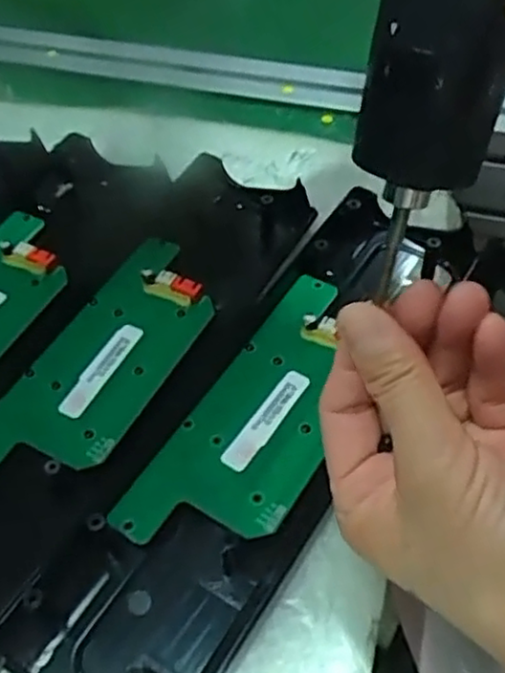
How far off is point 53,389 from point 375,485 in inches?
5.48

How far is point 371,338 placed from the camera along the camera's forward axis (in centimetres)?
19.8

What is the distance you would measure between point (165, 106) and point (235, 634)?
315 millimetres

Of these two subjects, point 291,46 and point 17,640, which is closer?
point 17,640

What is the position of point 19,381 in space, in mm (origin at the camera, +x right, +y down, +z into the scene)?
(-97, 19, 282)

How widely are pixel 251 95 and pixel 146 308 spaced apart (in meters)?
0.194

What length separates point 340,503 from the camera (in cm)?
21.7

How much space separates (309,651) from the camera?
0.733 feet

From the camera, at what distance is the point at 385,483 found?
8.22 inches

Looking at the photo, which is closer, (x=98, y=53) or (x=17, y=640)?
(x=17, y=640)

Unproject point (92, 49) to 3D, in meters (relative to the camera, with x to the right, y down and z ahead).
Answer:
(-0.109, -0.196, 0.468)

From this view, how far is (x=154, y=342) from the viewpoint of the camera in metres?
0.292

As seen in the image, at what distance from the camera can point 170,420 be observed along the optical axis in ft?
0.874

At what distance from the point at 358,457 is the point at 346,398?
0.064ft

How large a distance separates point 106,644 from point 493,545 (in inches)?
5.17

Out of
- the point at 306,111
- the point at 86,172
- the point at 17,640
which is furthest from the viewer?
the point at 306,111

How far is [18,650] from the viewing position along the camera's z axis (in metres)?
0.221

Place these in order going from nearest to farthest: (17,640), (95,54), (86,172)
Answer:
(17,640)
(86,172)
(95,54)

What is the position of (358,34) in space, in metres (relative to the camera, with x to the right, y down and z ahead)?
(0.096, -0.274, 0.628)

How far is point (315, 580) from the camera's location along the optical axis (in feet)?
0.774

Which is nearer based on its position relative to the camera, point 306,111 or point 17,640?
point 17,640

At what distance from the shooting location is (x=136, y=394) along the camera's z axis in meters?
0.276

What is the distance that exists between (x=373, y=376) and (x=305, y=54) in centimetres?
50.6
